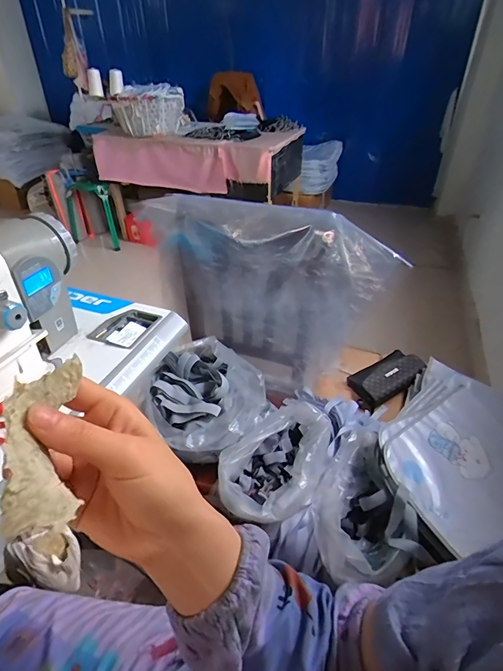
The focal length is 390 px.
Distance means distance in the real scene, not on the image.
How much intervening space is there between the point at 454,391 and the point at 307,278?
0.491 metres

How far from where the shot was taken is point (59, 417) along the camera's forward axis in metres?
0.224

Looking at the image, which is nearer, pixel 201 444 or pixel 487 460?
pixel 201 444

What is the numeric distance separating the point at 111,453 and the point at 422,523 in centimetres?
69.4

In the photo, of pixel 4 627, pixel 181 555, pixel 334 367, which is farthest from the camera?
pixel 334 367

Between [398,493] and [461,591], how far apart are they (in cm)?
53.2

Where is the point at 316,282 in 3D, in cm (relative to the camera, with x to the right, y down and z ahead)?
(15.2, -12.4, 92.2)

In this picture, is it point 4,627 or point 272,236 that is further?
point 272,236

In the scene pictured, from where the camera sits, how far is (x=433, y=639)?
240mm

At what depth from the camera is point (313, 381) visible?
42.95 inches

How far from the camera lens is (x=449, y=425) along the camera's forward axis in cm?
93.0

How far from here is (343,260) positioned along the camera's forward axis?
2.844 ft

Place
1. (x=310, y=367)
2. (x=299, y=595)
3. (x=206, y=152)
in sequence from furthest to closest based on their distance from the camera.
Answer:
1. (x=206, y=152)
2. (x=310, y=367)
3. (x=299, y=595)

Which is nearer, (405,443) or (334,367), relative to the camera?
(405,443)

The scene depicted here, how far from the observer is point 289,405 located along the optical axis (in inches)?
41.59

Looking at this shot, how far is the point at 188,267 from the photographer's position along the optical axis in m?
1.040

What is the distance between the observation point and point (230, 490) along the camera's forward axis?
2.567ft

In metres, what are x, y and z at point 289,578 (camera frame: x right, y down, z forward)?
(0.031, 0.203, 0.330)

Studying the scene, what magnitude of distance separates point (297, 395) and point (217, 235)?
1.527ft

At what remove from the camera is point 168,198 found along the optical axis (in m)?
1.007

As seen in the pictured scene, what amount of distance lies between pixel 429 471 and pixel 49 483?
792mm

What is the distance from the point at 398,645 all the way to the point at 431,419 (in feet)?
2.391

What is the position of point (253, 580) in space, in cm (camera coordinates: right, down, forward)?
(0.1, 17.0, 27.4)
